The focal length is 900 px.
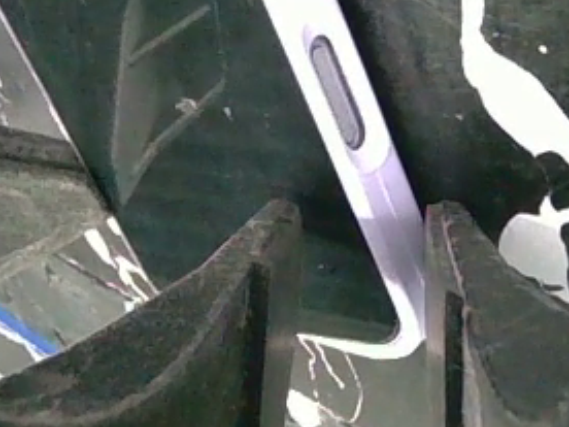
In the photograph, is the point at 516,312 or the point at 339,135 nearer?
the point at 516,312

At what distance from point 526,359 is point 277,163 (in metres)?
0.085

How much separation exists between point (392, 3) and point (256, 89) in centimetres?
3.1

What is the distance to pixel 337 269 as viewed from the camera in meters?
0.165

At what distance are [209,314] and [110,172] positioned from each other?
0.104 metres

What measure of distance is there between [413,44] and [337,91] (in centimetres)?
1.5

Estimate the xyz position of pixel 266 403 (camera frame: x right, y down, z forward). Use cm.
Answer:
(-0.2, 2.6, 12.8)

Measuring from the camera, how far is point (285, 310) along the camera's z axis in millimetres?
148

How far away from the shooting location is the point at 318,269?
0.169 metres

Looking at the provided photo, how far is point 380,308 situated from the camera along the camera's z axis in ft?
0.539

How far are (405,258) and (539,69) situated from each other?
4.7cm

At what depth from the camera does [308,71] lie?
0.453 feet

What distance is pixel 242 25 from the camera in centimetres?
14.4

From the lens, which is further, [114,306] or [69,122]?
[114,306]

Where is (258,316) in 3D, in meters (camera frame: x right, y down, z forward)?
(-0.003, 0.013, 0.120)

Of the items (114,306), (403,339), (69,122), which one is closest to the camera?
(403,339)

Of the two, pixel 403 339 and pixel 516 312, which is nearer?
pixel 516 312

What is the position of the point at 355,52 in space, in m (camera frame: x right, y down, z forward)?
(0.011, -0.025, 0.138)

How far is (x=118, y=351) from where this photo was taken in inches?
3.44

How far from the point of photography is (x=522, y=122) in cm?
12.6

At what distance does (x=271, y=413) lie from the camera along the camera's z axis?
13.2 cm

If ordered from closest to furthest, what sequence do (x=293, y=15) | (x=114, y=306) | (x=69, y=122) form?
(x=293, y=15) → (x=69, y=122) → (x=114, y=306)

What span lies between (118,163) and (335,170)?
6.0cm
